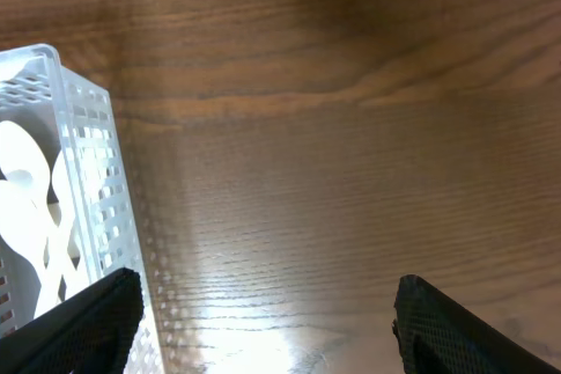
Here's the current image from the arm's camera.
The axial distance from the jaws to the white spoon at 19,225 is 167 millimetres.
To grasp the white spoon at 19,225, the jaws have to slide left.
